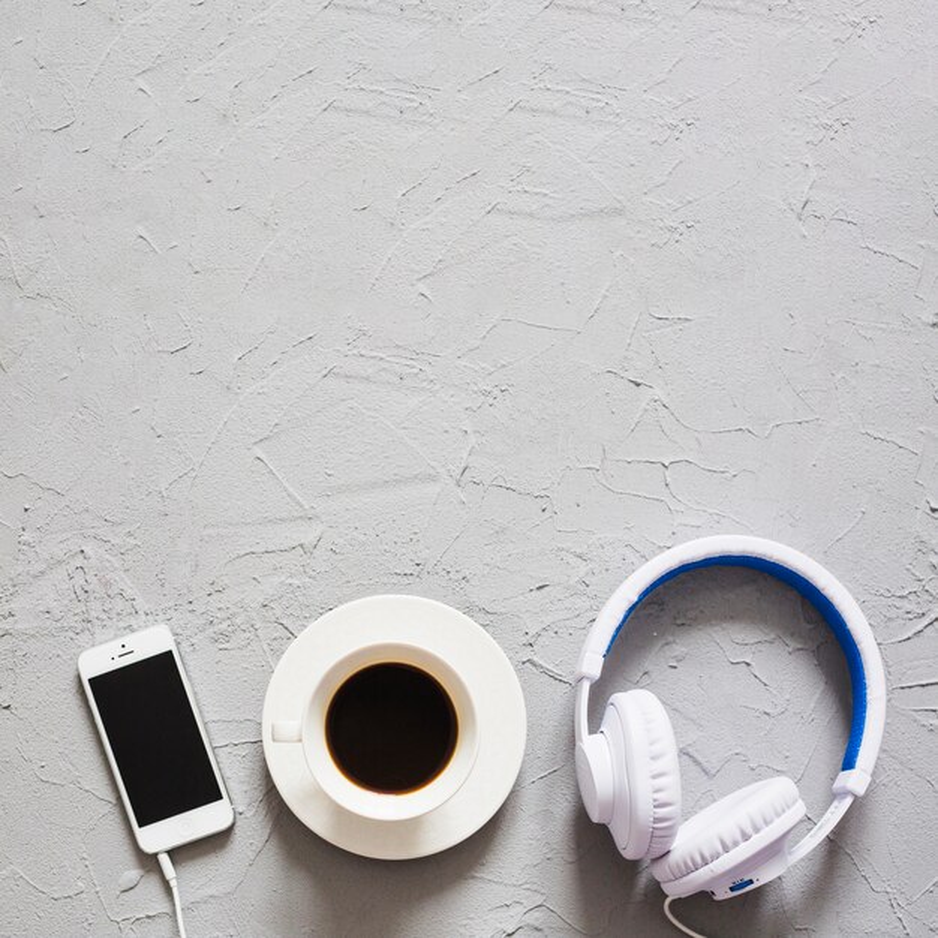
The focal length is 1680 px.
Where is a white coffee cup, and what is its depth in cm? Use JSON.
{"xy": [334, 773], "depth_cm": 94.9}
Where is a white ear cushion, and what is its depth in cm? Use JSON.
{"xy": [649, 772], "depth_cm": 91.4}
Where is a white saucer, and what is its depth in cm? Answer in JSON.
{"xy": [472, 672], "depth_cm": 97.3}
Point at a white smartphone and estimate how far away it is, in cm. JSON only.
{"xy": [156, 740], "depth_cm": 98.3}
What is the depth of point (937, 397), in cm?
102.1
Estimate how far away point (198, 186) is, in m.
1.015
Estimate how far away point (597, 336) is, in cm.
101.4
